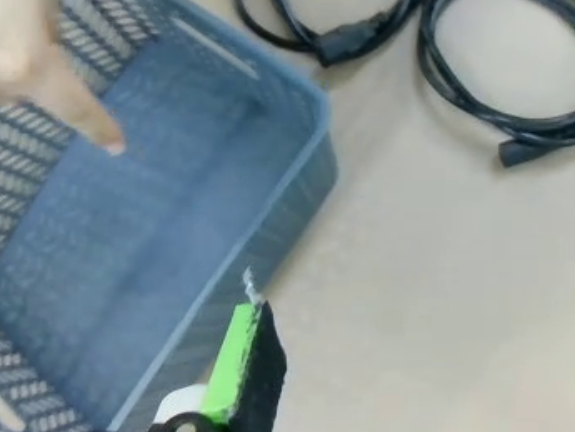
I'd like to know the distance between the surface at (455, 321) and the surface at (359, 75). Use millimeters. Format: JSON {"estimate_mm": 194}
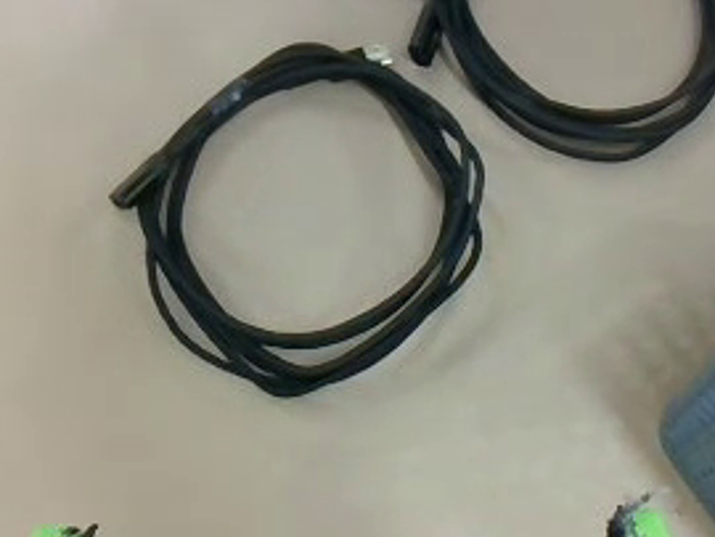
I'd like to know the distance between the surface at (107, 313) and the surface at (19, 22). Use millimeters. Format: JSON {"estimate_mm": 186}
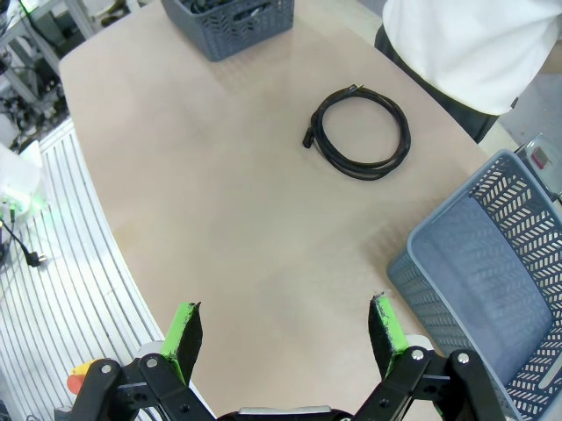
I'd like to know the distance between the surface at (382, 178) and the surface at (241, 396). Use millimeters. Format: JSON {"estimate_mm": 374}
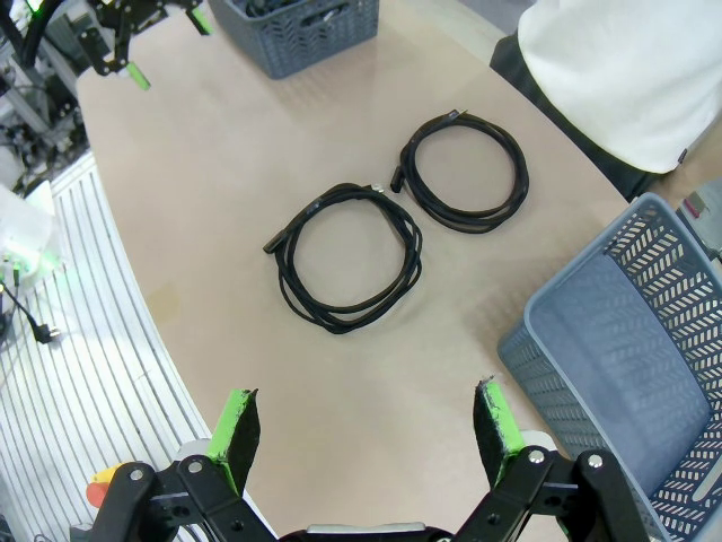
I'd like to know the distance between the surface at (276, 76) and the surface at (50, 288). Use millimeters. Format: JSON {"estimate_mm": 577}
